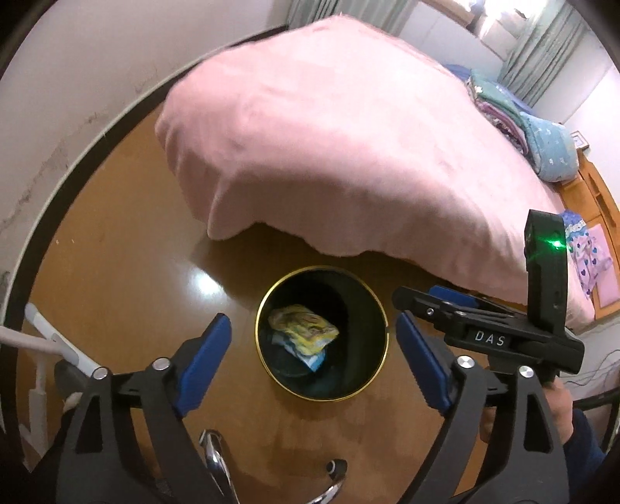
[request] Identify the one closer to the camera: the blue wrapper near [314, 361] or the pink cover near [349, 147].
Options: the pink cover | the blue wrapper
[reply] the pink cover
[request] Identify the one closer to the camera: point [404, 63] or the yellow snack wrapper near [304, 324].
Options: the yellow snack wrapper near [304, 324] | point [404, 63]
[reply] the yellow snack wrapper near [304, 324]
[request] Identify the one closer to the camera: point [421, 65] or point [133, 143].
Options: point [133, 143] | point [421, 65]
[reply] point [133, 143]
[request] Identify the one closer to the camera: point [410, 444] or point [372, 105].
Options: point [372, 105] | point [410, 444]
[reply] point [372, 105]
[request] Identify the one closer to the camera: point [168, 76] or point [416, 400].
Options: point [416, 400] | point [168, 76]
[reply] point [416, 400]
